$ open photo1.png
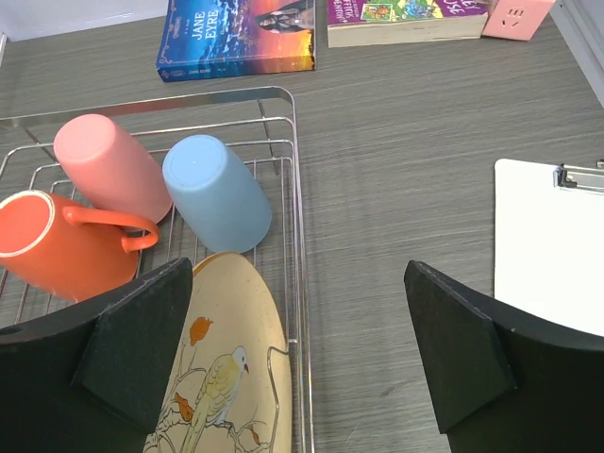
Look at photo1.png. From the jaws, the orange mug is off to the left as seen in the photo.
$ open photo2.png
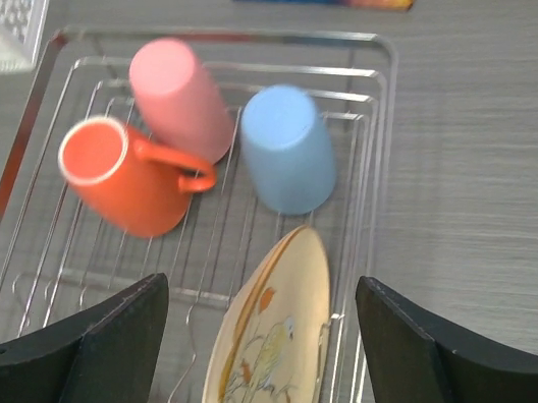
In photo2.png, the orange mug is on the left.
